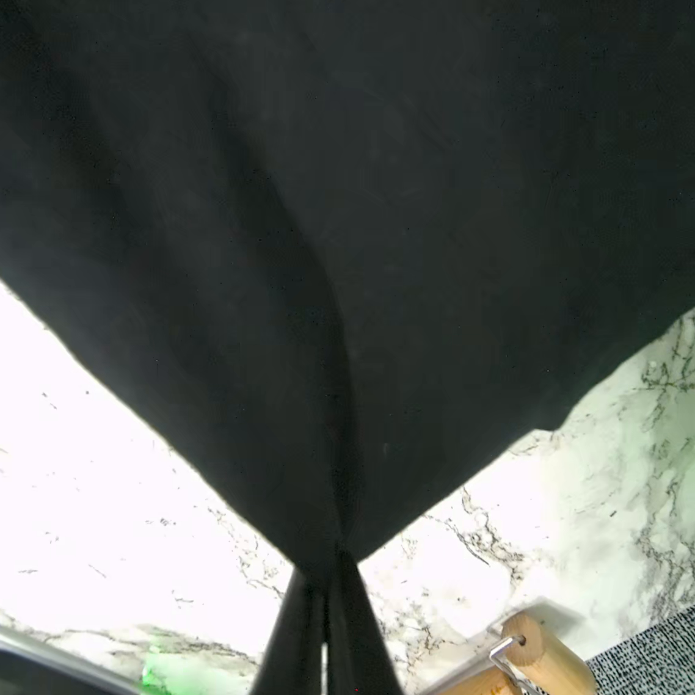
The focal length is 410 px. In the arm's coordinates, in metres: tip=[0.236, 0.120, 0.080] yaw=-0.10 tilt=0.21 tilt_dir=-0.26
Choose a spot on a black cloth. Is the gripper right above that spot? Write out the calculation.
Black cloth: at (350, 220)
Where the gripper would land: (293, 390)
Gap right in the picture ≈ 0.017 m
Gap up in the picture ≈ 0.065 m
Picture right, in the arm's axes = (cos(yaw), sin(yaw)) = (cos(-0.10), sin(-0.10)) = (0.995, -0.100)
Picture up, in the arm's axes = (-sin(yaw), cos(yaw)) = (0.100, 0.995)
Move = gap right · picture right + gap up · picture up = 0.017 · (0.995, -0.100) + 0.065 · (0.100, 0.995) = (0.023, 0.063) m
Goal = tip + move = (0.236, 0.120) + (0.023, 0.063) = (0.259, 0.183) m
Length of the move = √(0.023² + 0.063²) = 0.067 m
Lined up (within 0.02 m)? 0.067 ≥ 0.02, so no
